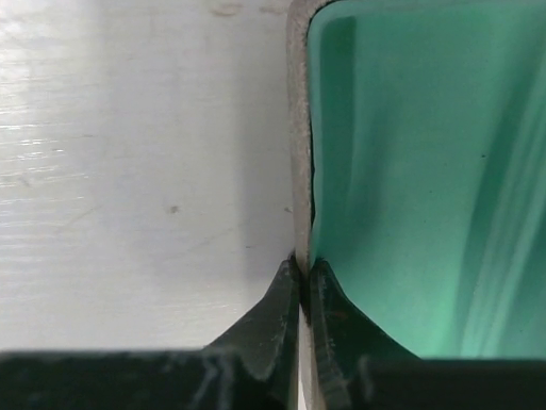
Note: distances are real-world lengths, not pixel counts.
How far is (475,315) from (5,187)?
0.518 feet

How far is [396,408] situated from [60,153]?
110 millimetres

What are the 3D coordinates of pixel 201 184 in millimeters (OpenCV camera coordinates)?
(-20, -6, 127)

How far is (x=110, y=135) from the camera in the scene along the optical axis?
0.380ft

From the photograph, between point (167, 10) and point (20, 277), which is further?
point (20, 277)

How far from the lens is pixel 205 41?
107 mm

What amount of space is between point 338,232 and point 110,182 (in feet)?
0.222

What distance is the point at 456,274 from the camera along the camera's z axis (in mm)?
158

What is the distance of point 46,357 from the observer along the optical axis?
0.033 meters

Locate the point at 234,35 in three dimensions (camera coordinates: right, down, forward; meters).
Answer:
(-0.009, -0.039, 0.107)

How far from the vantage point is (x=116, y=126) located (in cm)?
11.5

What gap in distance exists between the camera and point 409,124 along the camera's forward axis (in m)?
0.127

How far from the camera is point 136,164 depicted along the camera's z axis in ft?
0.397

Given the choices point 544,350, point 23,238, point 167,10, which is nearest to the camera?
point 167,10

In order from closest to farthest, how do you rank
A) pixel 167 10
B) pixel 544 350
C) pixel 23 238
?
pixel 167 10
pixel 23 238
pixel 544 350

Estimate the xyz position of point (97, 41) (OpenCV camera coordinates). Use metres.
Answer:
(-0.039, -0.036, 0.104)

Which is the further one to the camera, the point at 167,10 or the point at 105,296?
the point at 105,296

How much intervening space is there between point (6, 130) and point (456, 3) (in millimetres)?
112

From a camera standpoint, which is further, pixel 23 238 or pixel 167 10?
pixel 23 238

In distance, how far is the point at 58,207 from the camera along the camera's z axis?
0.124 metres

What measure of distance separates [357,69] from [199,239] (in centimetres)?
6.6

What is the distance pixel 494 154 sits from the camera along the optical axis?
0.136 metres

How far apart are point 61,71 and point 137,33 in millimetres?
19
